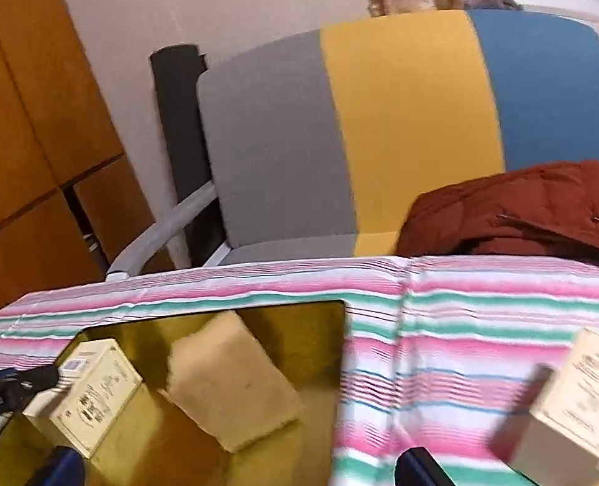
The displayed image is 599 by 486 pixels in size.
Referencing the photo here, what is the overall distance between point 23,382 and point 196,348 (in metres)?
0.117

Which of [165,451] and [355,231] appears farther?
[355,231]

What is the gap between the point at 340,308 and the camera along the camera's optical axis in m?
0.273

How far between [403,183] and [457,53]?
0.359 m

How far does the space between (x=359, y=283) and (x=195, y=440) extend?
0.736 ft

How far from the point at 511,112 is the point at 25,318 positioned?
1.105 metres

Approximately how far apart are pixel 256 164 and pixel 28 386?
86.1cm

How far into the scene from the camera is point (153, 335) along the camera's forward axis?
0.326m

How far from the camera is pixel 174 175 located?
1.176 m

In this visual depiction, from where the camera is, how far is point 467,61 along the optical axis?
2.503 feet

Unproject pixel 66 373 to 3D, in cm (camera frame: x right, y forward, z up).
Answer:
(-19.9, 26.8, -10.5)

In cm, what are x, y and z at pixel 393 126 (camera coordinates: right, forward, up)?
(22.2, 85.5, 28.1)

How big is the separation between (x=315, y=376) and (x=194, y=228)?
953 mm

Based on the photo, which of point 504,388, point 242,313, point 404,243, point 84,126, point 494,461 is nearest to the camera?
point 494,461

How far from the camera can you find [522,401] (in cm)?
21.7

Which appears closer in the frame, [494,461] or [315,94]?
[494,461]

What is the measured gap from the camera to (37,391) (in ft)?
0.631

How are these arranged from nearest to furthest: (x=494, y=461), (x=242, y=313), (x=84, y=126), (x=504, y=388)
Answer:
(x=494, y=461), (x=504, y=388), (x=242, y=313), (x=84, y=126)

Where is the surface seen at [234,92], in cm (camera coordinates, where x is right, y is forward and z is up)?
(-15.7, 97.2, 41.6)

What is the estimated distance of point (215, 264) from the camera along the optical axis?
1.053 m

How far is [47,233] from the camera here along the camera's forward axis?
3.218ft

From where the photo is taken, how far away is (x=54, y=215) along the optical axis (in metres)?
1.015

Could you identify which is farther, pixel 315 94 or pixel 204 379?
pixel 315 94
